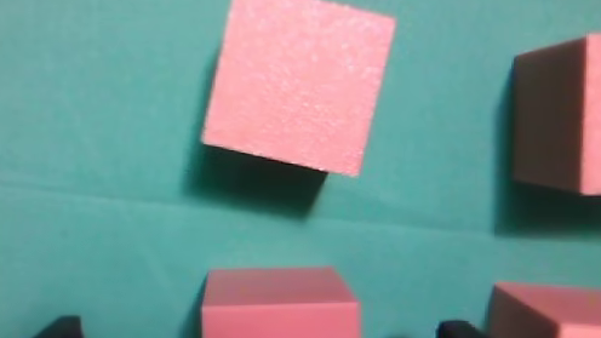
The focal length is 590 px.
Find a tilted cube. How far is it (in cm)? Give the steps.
Position in the image: (299, 78)
Opposite edges: (218, 60), (376, 97)
Size in the image = sqrt((376 - 218)**2 + (97 - 60)**2) = 162 px
Actual size ~ 3.0 cm
Depth = focal length * actual size / size in the image = 590 * 3.0 / 162 = 10.9 cm
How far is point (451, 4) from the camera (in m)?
0.139
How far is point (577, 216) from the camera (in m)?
0.144
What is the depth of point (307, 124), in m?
0.112
